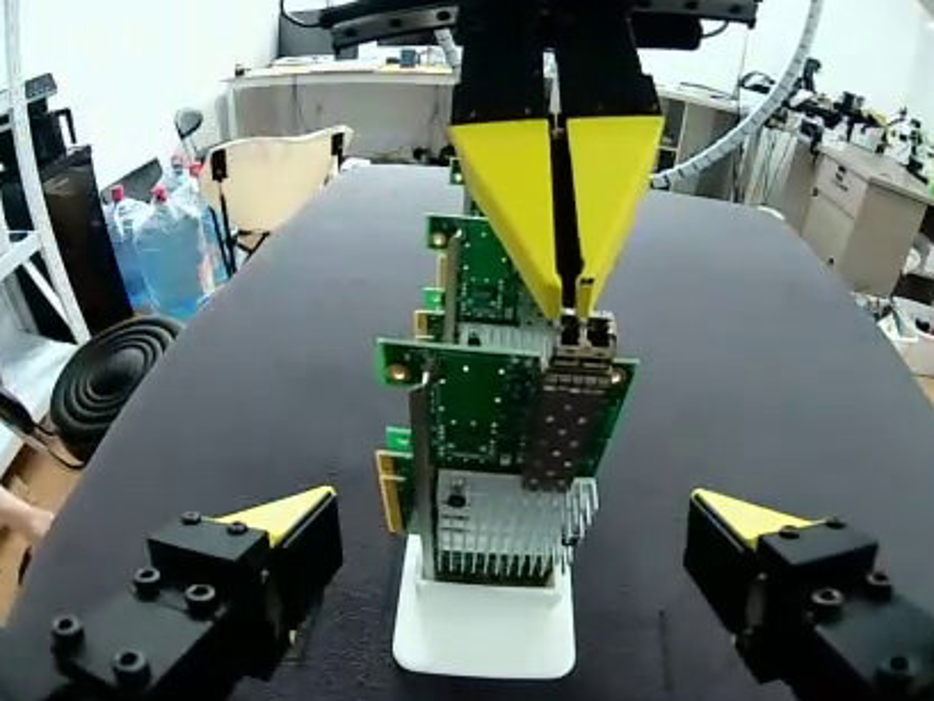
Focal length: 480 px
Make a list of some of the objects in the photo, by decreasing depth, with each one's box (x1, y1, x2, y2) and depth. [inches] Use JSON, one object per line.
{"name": "grey desk", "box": [224, 62, 457, 160], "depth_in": 111.1}
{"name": "black computer monitor", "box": [276, 9, 359, 59], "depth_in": 99.9}
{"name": "grey desk", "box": [655, 84, 742, 201], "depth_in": 98.7}
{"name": "beige chair", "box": [201, 126, 352, 274], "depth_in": 49.6}
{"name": "green circuit board", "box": [427, 215, 541, 327], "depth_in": 7.6}
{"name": "white plastic stand", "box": [393, 534, 575, 680], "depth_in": 7.0}
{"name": "green circuit board", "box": [377, 340, 637, 477], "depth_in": 4.9}

